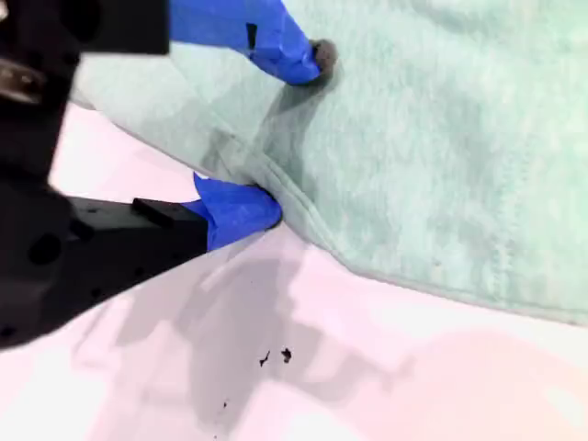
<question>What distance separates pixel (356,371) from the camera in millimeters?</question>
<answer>roughly 112 millimeters</answer>
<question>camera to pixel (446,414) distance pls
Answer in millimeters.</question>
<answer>roughly 100 millimeters</answer>
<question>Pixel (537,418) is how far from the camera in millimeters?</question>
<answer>roughly 92 millimeters</answer>
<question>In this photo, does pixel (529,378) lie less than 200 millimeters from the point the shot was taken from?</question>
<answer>yes</answer>
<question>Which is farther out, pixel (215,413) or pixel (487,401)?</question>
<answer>pixel (215,413)</answer>
